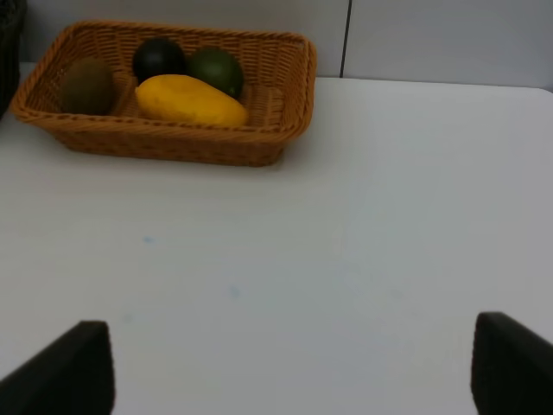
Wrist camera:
Between the claim that the kiwi is further left than the yellow mango and the claim that the yellow mango is further left than the kiwi, which is mistaken, the first claim or the second claim?
The second claim
If I'm setting the orange-tan wicker basket at <279, 60> down, will it need less room than the yellow mango?
No
If the two vertical halves of the frame changed places, would the kiwi be found to the right of the centre line?
Yes
In a horizontally flipped, selfie-style version of this photo, is the yellow mango on the left or right?
Right
